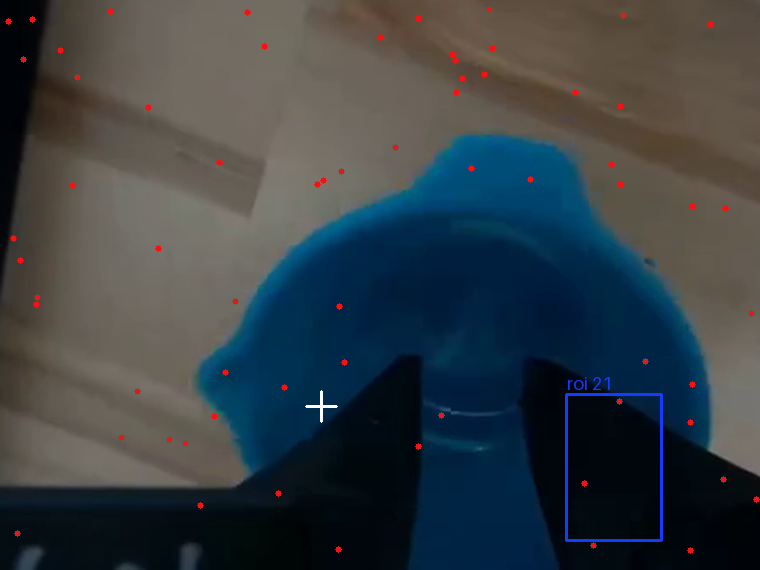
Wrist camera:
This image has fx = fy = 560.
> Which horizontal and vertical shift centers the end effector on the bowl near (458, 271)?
0.003m left and 0.018m up
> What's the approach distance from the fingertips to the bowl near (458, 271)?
0.015m
